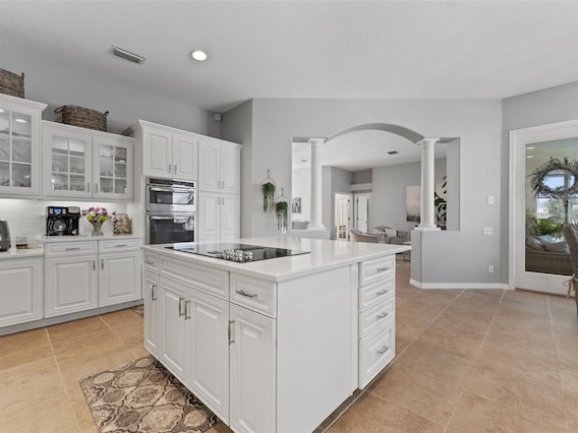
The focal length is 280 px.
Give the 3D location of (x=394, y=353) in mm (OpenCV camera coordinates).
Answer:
(770, 1007, 2079)

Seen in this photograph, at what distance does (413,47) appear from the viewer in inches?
116

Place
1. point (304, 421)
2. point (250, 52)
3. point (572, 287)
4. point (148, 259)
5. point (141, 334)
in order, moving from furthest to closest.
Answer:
point (572, 287) → point (250, 52) → point (141, 334) → point (148, 259) → point (304, 421)

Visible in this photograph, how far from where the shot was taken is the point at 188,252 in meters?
1.65

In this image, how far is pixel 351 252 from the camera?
5.64 ft

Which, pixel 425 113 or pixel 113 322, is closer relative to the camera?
pixel 113 322

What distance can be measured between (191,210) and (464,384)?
3.30m

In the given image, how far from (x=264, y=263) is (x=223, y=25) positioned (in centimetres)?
240

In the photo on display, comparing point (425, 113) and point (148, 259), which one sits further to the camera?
point (425, 113)

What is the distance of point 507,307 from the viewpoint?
346 centimetres

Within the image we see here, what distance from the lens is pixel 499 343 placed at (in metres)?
2.50

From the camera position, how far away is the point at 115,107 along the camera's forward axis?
3.56 m

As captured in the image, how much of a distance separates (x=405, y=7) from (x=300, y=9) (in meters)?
0.88

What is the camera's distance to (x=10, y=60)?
2.83m

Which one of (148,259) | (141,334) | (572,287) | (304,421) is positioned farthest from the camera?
(572,287)

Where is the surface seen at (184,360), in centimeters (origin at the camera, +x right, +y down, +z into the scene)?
(-61, 84, 161)

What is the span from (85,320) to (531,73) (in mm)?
5934

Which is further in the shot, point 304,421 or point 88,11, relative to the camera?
point 88,11

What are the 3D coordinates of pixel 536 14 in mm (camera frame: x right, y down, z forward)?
(2157, -1764, 2511)

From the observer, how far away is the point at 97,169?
10.4 feet

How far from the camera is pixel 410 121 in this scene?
14.2ft

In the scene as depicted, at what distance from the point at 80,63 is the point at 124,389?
3.48m

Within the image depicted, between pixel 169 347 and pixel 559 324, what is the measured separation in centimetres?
370
